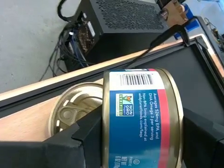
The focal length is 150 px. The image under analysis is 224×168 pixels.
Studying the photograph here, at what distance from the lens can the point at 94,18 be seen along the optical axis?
2.499ft

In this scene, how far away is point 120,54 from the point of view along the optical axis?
1003 mm

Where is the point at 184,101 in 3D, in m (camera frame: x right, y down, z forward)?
(0.194, 0.046, 0.388)

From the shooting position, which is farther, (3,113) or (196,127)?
(3,113)

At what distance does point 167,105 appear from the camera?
0.268ft

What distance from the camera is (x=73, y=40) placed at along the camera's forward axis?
3.150 feet

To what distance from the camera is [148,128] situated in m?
0.077

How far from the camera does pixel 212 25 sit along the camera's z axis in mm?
3403

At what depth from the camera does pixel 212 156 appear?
0.189ft

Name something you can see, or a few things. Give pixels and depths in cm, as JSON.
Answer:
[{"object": "tin", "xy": [139, 117], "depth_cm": 7.9}]

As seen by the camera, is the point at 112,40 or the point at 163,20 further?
the point at 163,20

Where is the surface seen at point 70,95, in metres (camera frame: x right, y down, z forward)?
(-0.039, 0.011, 0.147)

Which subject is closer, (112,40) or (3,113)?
(3,113)

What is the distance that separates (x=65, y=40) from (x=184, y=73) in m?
0.787

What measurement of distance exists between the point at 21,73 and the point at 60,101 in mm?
1020

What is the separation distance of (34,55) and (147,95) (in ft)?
3.832

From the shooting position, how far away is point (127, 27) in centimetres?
81.7

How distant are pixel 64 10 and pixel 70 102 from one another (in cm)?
138.4
